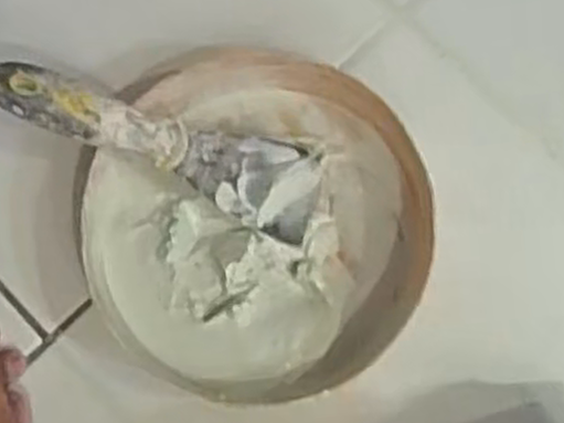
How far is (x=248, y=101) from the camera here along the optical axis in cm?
53.4

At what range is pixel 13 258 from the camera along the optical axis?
0.530 m

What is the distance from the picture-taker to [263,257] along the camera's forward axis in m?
0.504

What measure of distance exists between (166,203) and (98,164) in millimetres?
47

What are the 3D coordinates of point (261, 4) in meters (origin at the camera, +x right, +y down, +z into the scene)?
(-0.013, -0.133, 0.550)

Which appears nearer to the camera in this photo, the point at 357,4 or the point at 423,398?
the point at 423,398

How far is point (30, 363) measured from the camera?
0.515 metres

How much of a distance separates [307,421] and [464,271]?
13.2 centimetres

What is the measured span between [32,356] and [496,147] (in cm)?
31.3

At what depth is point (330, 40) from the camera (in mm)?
547

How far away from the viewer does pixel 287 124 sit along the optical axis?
0.531 m

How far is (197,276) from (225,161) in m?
0.069

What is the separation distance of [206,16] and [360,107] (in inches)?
4.79

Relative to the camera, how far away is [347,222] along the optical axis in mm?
515

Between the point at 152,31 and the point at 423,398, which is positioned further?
the point at 152,31

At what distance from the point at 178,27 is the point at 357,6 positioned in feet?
0.381

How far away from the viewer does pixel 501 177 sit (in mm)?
531

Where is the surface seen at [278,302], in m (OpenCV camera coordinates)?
(-0.002, 0.053, 0.500)

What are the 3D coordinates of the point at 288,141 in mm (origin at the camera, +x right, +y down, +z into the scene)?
(4, -42, 518)

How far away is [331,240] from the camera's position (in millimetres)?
513
